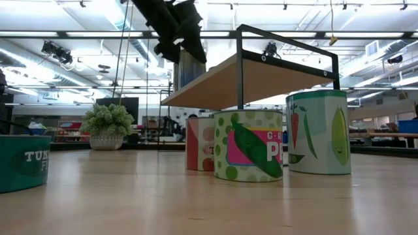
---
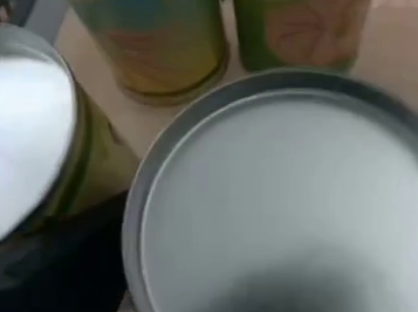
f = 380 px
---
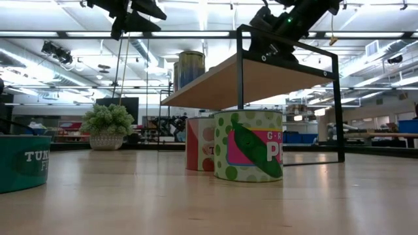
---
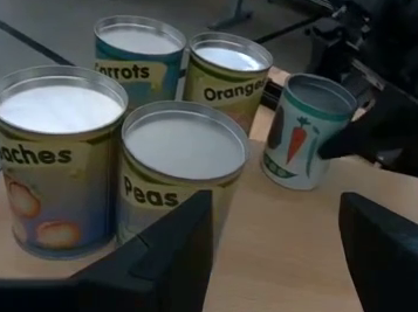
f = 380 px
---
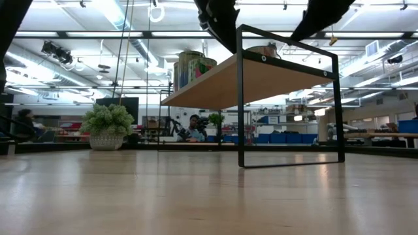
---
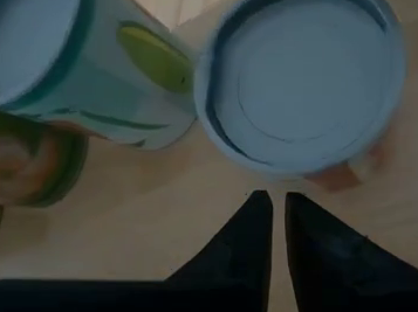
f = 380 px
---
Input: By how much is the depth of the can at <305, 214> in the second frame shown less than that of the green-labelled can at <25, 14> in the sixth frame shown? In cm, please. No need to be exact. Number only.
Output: 5
